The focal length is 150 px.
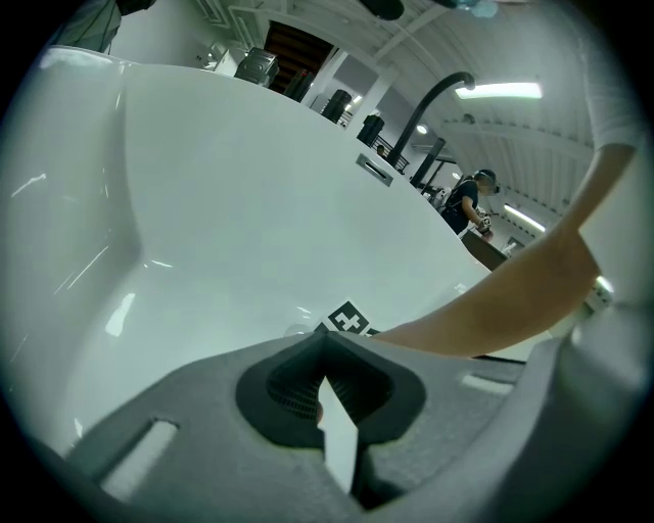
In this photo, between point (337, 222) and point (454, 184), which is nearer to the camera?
point (337, 222)

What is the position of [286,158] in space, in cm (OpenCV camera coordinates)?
(-8.3, -20.8, 28.1)

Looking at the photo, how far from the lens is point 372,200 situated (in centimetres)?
36.8

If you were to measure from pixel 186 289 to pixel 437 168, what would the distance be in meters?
10.470

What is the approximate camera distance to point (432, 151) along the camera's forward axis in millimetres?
375

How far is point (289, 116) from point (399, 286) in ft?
1.893

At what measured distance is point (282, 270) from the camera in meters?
0.382

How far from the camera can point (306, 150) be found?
28.3cm

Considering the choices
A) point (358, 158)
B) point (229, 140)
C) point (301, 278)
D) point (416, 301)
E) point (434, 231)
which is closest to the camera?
point (229, 140)

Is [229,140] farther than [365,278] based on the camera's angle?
No

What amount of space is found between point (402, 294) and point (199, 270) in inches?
25.33

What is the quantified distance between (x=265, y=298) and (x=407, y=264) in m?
0.454

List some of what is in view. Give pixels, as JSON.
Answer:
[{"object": "person", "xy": [470, 199]}, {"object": "dark curved faucet", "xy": [428, 98]}]

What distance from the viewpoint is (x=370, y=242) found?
0.416 metres

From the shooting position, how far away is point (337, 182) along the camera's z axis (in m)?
0.329

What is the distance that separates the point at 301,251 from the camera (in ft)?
1.238

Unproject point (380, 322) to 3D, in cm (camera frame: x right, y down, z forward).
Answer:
(20.8, 24.4, 55.5)

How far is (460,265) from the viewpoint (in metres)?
0.594
